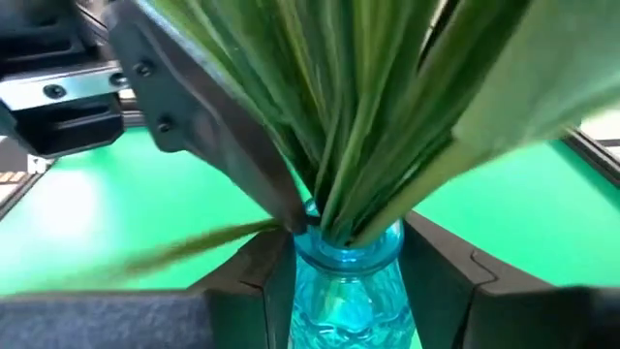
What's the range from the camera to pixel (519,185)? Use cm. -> 39.7 cm
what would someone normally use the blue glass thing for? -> holding flowers in water
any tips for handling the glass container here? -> grip it gently but firmly and keep it upright so it doesn't slip and break.
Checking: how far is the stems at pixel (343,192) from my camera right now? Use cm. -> 7.8 cm
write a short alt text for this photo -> a robot gripper holds a blue glass vase while green stems are placed into it over a green surface.
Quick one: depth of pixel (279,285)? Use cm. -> 7.3 cm
